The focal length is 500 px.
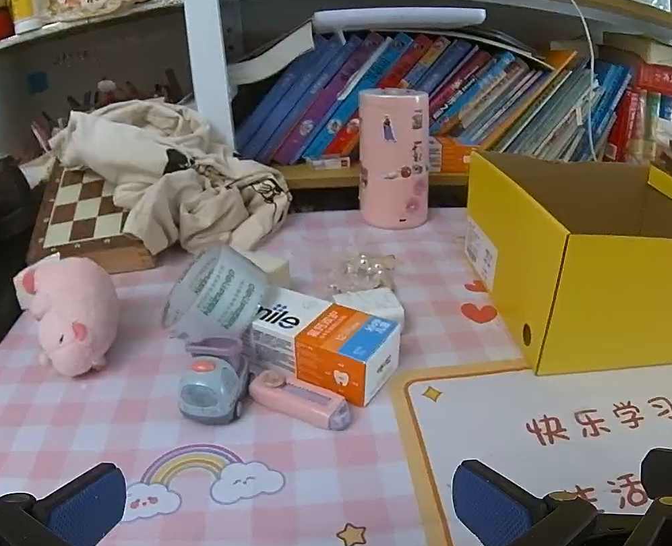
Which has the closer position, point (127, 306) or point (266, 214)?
point (127, 306)

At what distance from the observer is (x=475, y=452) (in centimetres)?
29.8

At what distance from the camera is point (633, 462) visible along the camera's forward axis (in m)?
0.28

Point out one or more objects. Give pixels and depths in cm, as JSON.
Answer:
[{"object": "open yellow cardboard box", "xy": [619, 276], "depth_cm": 32.4}, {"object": "grey toy car", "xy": [214, 389], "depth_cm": 31.0}, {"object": "pink plush pig", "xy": [73, 315], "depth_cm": 35.5}, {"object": "orange-and-white toothpaste box", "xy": [329, 345], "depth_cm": 33.5}, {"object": "pink canister", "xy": [393, 155], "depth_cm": 56.9}, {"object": "chessboard", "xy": [87, 216], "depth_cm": 52.2}]

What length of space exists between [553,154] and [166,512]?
2.450ft

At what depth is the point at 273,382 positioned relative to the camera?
335 mm

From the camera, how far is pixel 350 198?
2.298ft

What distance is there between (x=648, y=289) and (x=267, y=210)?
0.42m

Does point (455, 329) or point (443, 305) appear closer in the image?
point (455, 329)

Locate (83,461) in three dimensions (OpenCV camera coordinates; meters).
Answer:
(-0.168, 0.123, 0.289)

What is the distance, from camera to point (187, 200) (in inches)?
21.32

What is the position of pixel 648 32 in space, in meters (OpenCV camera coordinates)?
(0.531, -0.427, 0.665)

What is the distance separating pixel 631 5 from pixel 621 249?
51.1 cm

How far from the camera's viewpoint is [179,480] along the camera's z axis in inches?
11.01

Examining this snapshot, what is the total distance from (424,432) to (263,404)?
11.2 cm

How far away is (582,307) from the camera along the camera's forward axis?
0.34 m

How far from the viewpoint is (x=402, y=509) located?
26.2 cm

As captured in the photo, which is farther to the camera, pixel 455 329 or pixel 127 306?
pixel 127 306
